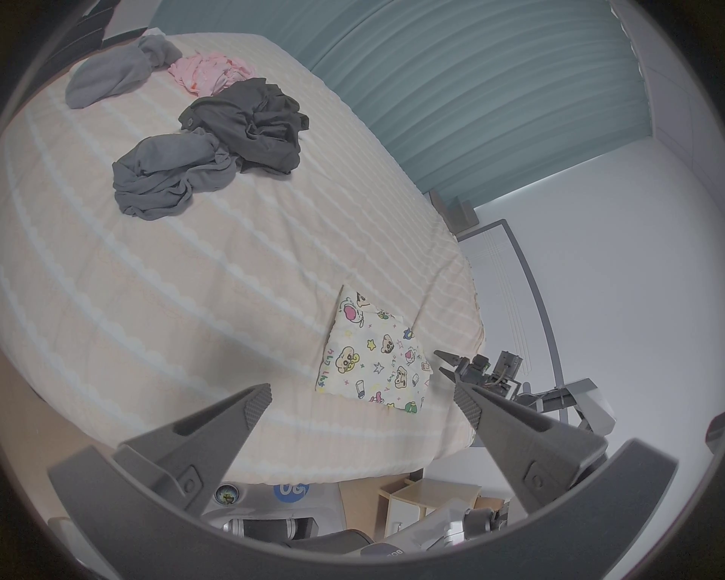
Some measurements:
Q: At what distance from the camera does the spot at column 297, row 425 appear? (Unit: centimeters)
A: 24.5cm
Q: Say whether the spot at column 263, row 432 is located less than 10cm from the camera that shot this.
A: no
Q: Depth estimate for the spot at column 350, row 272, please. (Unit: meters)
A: 0.437m
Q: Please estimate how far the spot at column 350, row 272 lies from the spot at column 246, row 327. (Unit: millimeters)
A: 253mm
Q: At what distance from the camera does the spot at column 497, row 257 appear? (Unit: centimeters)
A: 118.7cm
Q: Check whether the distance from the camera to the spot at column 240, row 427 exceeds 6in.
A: no
